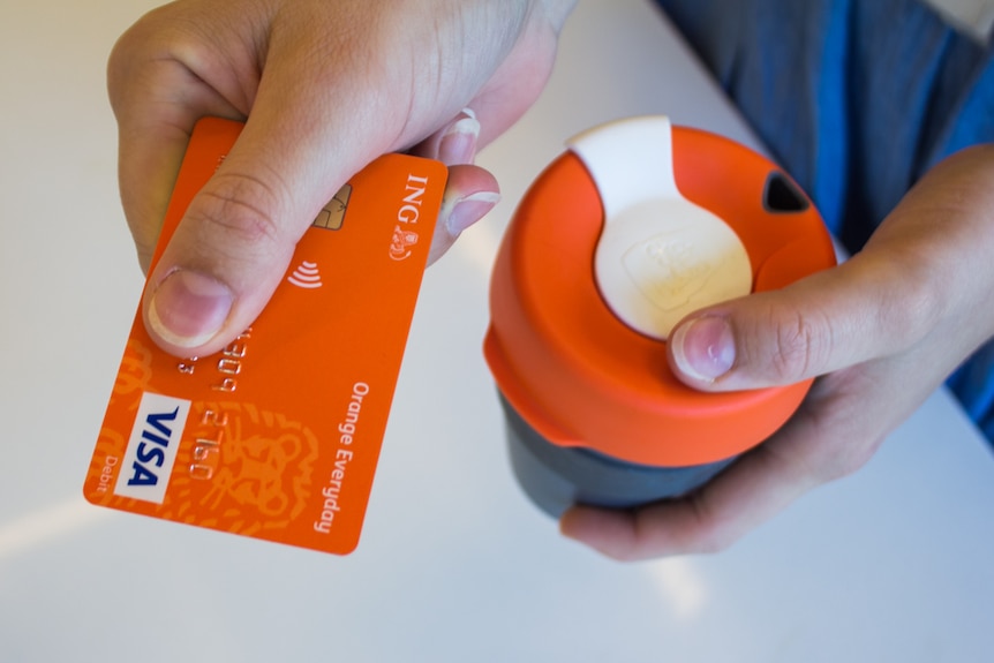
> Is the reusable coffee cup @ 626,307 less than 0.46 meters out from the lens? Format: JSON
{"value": true}
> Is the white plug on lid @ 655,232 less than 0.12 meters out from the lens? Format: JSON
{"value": false}
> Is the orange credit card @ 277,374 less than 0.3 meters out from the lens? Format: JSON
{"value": true}
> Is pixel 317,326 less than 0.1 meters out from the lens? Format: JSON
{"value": false}
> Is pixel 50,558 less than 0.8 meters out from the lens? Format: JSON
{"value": true}
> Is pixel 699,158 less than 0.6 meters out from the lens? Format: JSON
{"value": true}
